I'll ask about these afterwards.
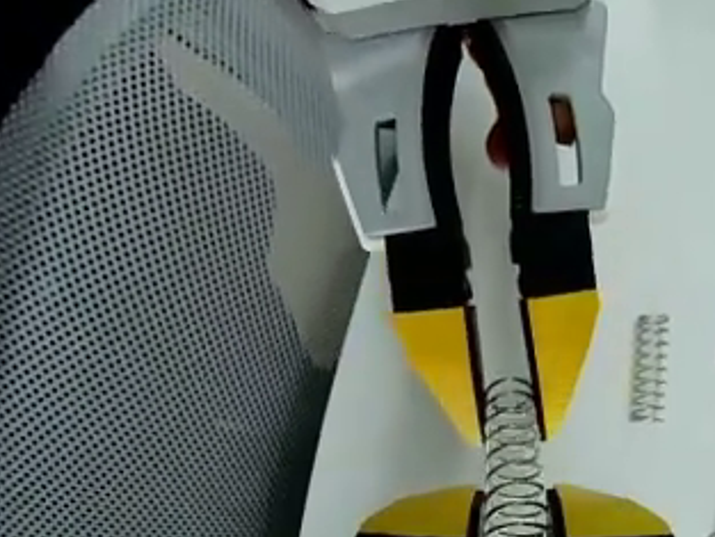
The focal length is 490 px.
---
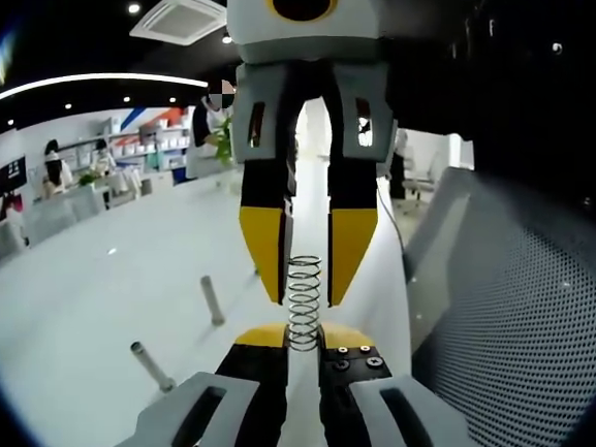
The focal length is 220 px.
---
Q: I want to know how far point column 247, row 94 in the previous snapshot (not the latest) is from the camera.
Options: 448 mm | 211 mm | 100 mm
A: 211 mm
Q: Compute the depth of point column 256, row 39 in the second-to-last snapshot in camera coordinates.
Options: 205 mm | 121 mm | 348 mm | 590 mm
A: 205 mm
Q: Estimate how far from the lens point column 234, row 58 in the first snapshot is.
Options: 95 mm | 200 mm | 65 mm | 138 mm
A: 200 mm
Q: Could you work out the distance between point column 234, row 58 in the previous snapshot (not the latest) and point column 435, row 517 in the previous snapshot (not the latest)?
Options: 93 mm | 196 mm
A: 196 mm
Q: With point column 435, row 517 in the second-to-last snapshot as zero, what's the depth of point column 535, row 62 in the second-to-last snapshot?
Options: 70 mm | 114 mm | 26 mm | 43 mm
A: 26 mm
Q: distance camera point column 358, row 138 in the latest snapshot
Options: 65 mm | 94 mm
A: 94 mm
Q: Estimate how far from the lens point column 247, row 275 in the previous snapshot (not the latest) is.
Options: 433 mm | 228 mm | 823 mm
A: 228 mm
